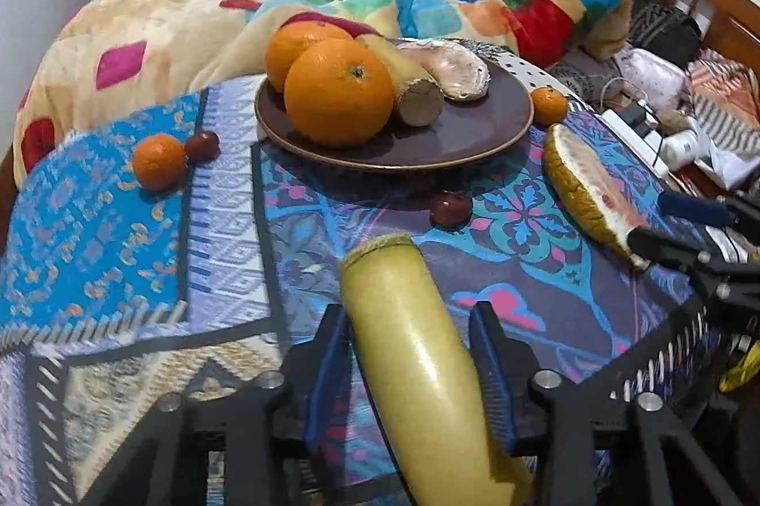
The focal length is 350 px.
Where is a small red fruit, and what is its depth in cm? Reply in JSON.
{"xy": [449, 210], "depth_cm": 17.2}
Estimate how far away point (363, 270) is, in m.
0.122
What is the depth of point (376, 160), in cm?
19.2
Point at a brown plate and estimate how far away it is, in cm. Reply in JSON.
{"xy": [466, 135], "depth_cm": 21.9}
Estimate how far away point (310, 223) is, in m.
0.169
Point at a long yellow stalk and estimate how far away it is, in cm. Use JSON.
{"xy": [420, 370], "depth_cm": 9.7}
